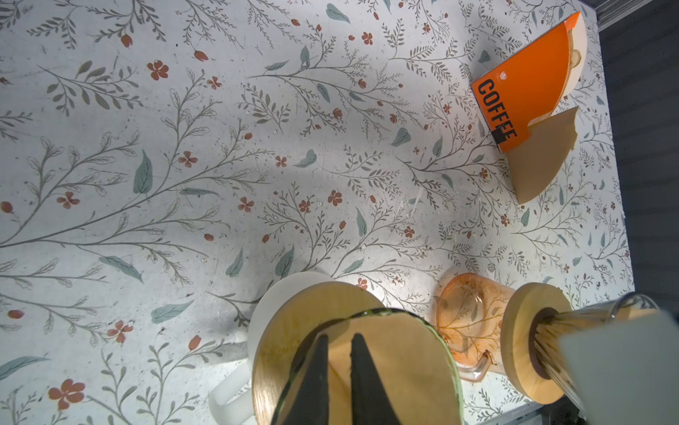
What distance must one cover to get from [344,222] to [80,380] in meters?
0.243

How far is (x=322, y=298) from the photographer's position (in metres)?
0.151

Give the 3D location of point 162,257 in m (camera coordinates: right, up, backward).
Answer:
(-0.151, -0.036, -0.203)

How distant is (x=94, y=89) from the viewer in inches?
7.78

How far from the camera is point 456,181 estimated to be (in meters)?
0.337

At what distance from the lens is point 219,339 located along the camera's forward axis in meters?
0.212

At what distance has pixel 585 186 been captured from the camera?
0.460m

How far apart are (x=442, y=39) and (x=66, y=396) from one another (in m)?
0.541

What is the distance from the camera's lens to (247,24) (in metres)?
0.250

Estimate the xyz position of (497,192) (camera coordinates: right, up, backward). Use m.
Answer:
(0.242, 0.029, -0.366)

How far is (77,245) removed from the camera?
18.4 cm

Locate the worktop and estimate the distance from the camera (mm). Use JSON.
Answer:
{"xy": [184, 110], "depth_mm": 220}

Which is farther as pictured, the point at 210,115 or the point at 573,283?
the point at 573,283

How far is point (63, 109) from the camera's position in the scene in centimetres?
18.9

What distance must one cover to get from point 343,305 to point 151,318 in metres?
0.165

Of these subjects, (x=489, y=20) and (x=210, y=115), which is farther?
(x=489, y=20)

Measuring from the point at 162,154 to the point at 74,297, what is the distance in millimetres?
121

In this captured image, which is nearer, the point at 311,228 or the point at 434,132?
the point at 311,228
